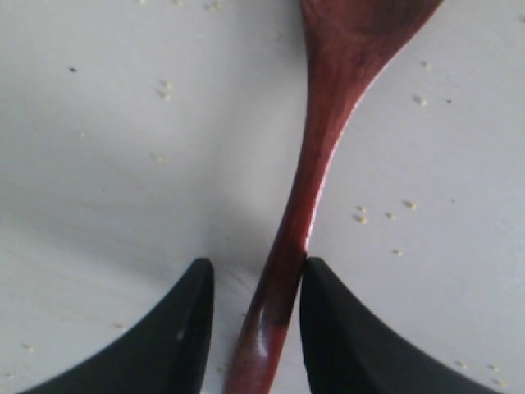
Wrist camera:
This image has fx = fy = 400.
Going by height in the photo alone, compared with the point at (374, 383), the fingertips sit higher.
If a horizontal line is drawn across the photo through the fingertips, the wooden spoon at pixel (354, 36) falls above it.
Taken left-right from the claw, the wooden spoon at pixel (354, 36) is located 2.5 cm right.
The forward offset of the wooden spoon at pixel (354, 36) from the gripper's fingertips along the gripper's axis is 0.8 cm.
